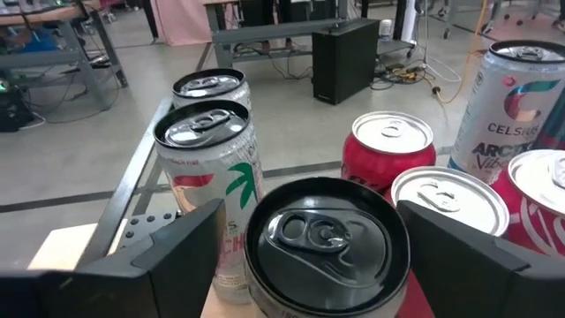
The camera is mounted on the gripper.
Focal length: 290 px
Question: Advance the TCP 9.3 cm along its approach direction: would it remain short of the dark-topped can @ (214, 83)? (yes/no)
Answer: Yes

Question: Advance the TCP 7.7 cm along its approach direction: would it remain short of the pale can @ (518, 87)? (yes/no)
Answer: Yes

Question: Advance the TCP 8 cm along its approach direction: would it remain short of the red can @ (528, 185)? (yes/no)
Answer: No

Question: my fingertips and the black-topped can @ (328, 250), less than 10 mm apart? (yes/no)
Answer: No

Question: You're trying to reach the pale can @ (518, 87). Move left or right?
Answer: Right

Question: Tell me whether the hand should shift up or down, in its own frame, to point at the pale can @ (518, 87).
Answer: Up

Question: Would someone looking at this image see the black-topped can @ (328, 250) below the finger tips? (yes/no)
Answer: Yes

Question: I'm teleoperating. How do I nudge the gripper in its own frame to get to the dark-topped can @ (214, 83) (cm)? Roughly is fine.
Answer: Left by 6 cm, up by 4 cm, forward by 12 cm

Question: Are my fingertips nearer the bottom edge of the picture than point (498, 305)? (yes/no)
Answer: No

